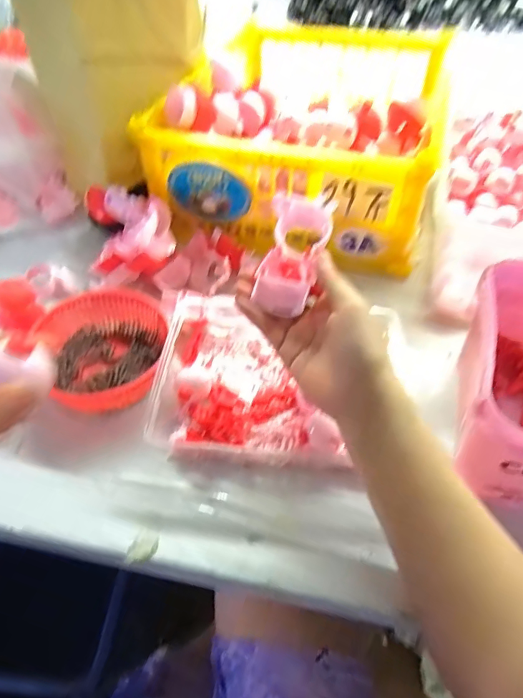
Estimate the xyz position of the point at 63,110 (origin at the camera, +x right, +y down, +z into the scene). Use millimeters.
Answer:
(-257, -308, 596)

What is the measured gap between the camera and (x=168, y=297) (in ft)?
1.670

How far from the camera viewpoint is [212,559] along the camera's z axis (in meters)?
0.350

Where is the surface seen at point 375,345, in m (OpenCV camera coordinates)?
(0.076, -0.002, 0.309)

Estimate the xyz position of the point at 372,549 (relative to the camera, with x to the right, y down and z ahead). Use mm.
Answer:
(84, 152, 349)

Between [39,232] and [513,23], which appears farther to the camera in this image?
[513,23]

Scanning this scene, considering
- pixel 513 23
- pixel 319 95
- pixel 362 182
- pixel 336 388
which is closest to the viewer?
pixel 336 388

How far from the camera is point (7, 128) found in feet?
1.808

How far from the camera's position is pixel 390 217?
0.517 m

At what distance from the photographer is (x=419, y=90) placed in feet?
2.559

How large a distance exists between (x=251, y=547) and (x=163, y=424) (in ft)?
0.454

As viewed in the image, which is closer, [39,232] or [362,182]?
[362,182]

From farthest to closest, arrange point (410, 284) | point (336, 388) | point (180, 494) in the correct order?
1. point (410, 284)
2. point (180, 494)
3. point (336, 388)

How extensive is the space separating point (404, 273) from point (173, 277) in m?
0.276

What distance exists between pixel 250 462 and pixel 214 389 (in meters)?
0.081

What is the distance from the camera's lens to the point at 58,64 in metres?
0.550

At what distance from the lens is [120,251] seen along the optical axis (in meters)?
0.521

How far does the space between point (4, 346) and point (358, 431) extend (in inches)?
8.56

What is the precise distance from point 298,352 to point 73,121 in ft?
1.568

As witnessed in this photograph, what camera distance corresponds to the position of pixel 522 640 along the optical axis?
10.10 inches

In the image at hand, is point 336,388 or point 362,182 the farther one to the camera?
point 362,182

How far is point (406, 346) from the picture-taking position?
0.559 meters

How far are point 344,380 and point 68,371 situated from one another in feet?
0.953
